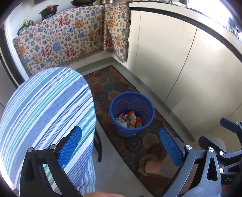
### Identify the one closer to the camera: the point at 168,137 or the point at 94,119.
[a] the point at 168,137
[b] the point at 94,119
[a]

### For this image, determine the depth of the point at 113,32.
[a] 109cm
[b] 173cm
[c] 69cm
[c]

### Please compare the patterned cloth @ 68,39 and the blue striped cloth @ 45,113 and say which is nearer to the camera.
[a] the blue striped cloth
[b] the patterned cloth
[a]

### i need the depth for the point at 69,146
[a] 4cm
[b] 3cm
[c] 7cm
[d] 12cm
[c]

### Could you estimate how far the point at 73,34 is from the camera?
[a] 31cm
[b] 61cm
[b]

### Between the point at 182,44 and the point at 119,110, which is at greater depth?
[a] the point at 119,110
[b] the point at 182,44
[a]

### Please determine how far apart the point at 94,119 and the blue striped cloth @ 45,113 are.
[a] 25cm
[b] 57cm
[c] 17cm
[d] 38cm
[c]

